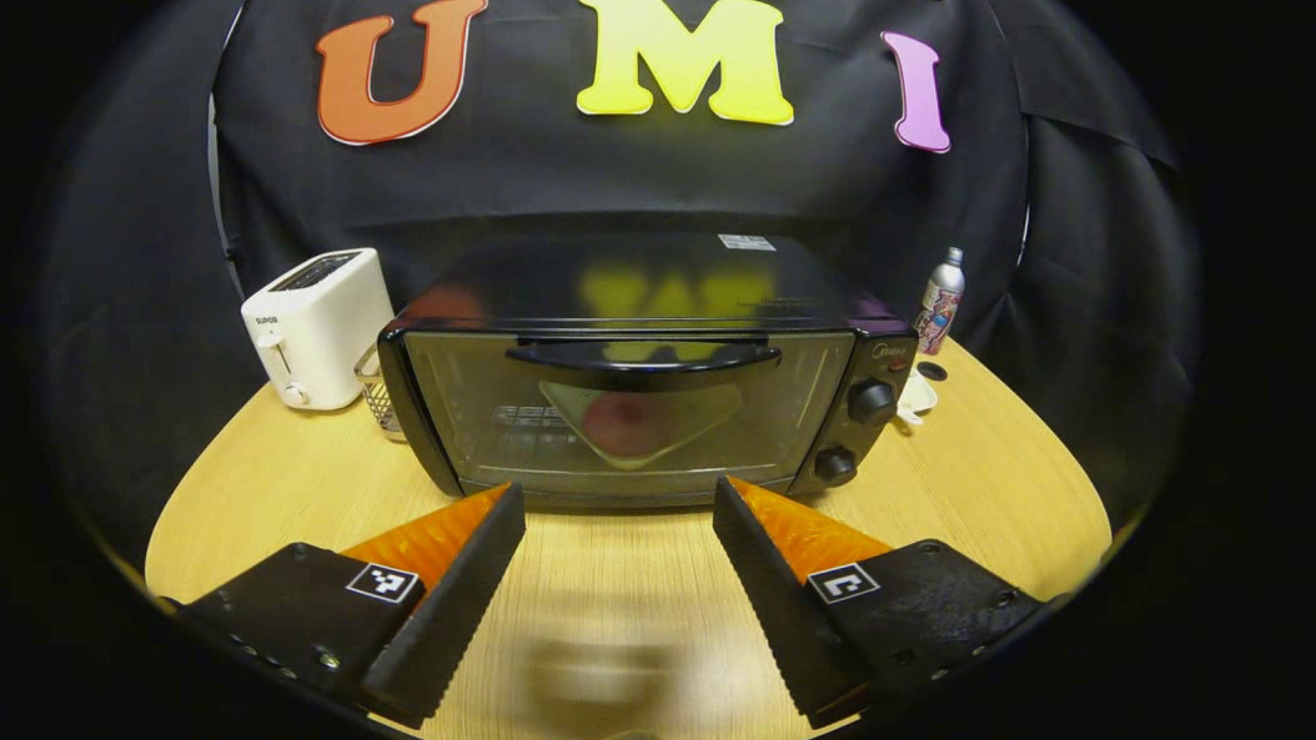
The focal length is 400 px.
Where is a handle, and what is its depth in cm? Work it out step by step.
Position in the image: (654, 366)
Edges: (531, 366), (769, 366)
Span in pixels = 769 - 531 = 238 px
Physical span ≈ 11.4 cm
Distance from the camera = focal length · physical span / span in pixels = 400 · 11.4 / 238 = 19.2 cm
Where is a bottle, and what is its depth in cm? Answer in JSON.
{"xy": [943, 293], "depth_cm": 43.0}
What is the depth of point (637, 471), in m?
0.244
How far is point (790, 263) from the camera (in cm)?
28.7
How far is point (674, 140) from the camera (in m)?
0.511
